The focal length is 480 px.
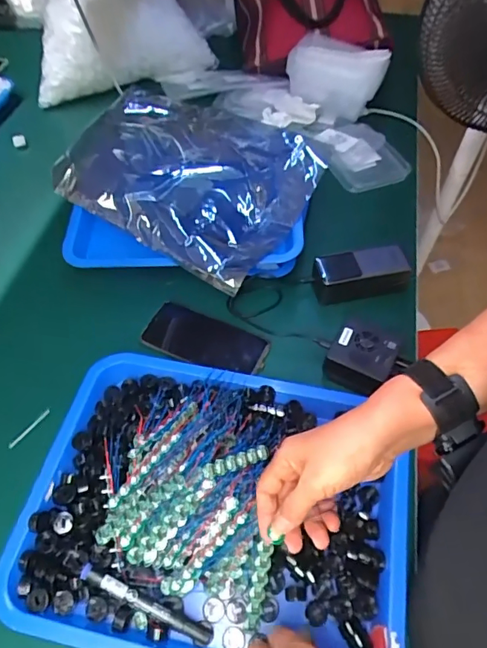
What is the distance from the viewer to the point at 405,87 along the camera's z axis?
86.7cm

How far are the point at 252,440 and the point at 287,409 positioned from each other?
0.06 metres

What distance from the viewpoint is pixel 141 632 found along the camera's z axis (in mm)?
445

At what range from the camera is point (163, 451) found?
0.49m

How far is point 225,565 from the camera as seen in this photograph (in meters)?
0.46

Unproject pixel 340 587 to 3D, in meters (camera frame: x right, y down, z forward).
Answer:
(0.093, 0.254, 0.461)

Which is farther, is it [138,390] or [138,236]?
[138,236]

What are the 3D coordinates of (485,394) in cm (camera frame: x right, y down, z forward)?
(18.5, 5.4, 36.6)

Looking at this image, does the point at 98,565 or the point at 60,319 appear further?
the point at 60,319

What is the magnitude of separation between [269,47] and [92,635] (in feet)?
2.88

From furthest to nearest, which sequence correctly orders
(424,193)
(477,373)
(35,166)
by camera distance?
(424,193), (35,166), (477,373)

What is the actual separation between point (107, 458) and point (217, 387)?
0.15 m

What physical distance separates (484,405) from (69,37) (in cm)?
87.4

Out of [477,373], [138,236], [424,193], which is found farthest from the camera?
[424,193]

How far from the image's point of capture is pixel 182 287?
0.66 metres

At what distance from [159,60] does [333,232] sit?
0.89 metres

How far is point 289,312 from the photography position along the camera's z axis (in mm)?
690

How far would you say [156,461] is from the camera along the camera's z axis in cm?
48.2

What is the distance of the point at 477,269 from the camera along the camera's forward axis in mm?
1648

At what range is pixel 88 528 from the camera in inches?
18.92

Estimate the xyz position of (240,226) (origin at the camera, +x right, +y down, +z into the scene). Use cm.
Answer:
(-0.5, -13.8, 67.8)

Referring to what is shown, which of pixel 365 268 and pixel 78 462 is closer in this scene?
pixel 78 462

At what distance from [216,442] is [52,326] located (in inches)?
12.63
